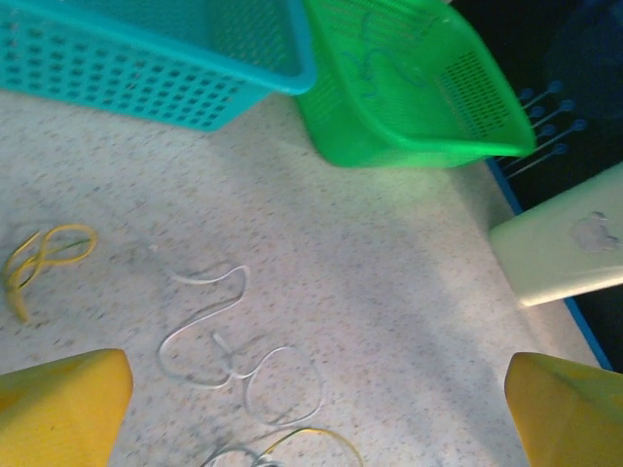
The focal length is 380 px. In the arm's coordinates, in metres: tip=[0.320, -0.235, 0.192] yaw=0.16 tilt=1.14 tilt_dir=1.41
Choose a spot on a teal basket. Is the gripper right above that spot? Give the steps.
Teal basket: at (189, 62)
Spot straight below the gripper: (143, 424)
Offset right in the image ~ -0.042 m (measured parallel to the ground, though from here the point appears right of the landing spot)
Offset up in the image ~ 0.177 m
Image right, in the arm's axes = (cos(yaw), sin(yaw)) = (cos(0.16), sin(0.16)) = (0.987, 0.159)
Image up, in the arm's axes = (-sin(yaw), cos(yaw)) = (-0.159, 0.987)
Move = offset right * image right + offset up * image up = -0.042 * (0.987, 0.159) + 0.177 * (-0.159, 0.987) = (-0.070, 0.168) m
New position = tip + move = (0.320, -0.235) + (-0.070, 0.168) = (0.250, -0.067) m
Distance to move = sqrt((-0.070)**2 + 0.168**2) = 0.182 m
Lined up (within 0.02 m)? 0.182 >= 0.02, so no
